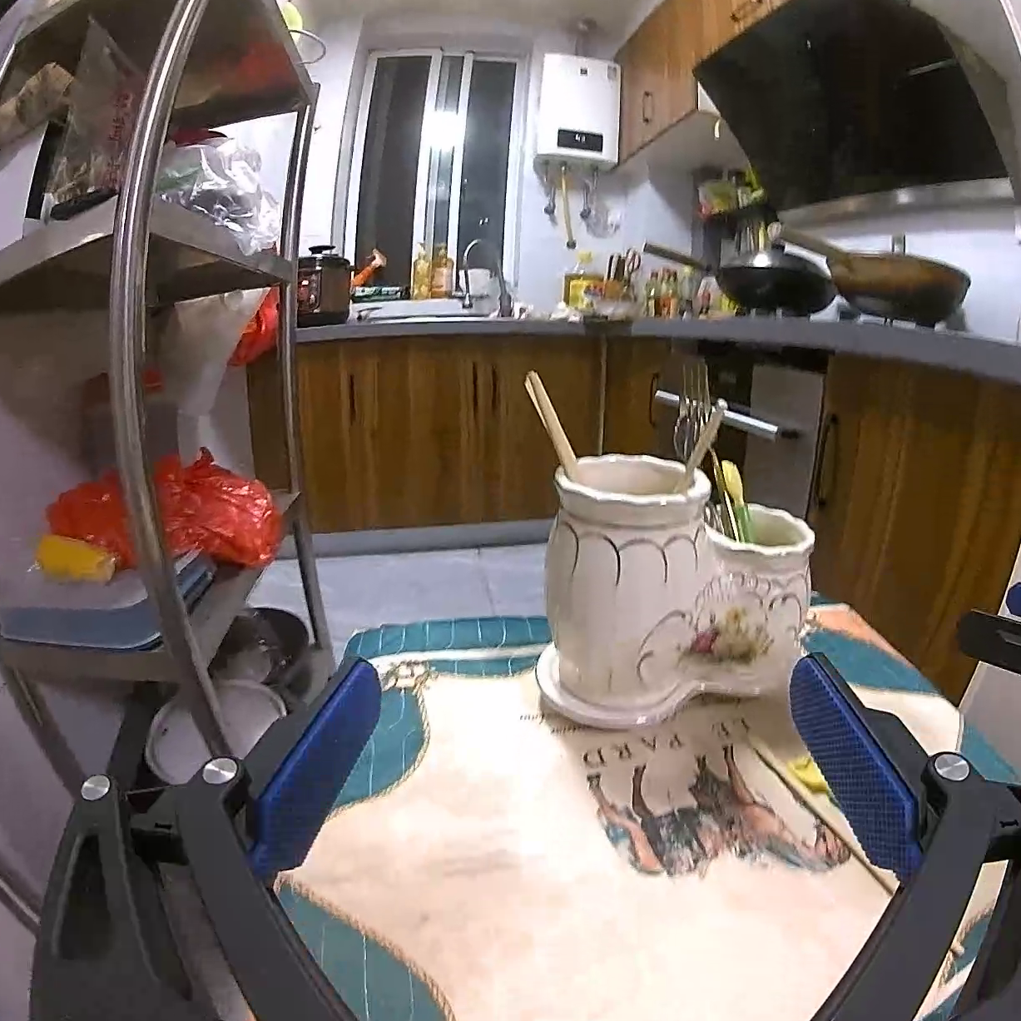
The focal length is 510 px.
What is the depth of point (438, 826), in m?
0.218
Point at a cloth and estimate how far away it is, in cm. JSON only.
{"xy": [546, 874], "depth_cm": 19.7}
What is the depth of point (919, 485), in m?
0.557
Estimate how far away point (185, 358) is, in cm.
74.8
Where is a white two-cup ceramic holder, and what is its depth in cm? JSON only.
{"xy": [665, 595], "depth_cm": 25.7}
